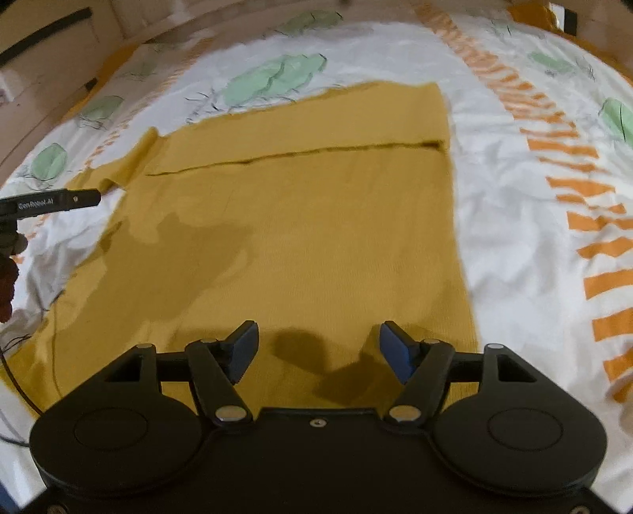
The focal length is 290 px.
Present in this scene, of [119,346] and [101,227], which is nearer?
[119,346]

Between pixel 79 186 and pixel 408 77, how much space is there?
24.15 inches

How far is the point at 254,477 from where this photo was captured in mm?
40

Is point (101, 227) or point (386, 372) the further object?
point (101, 227)

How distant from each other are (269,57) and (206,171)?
1.650 ft

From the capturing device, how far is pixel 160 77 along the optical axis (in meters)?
0.770

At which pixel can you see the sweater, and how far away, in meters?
(317,222), 0.220 meters

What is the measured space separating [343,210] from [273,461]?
0.636ft

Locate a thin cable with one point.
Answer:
(24, 395)

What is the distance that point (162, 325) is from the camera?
0.195m

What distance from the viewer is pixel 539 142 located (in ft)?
0.762

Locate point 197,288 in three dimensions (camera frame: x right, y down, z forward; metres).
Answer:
(-0.093, 0.021, 0.209)

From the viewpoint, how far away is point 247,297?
0.193 m

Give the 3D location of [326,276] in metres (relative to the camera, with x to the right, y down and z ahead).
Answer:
(0.004, 0.010, 0.188)

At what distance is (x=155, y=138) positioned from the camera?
0.414m

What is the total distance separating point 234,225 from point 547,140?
1.111 feet

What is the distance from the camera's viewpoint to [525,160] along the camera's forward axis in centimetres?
22.3

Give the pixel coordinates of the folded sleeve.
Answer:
(317,123)

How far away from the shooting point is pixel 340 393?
0.468 feet

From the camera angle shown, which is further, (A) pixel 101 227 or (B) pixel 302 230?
(A) pixel 101 227
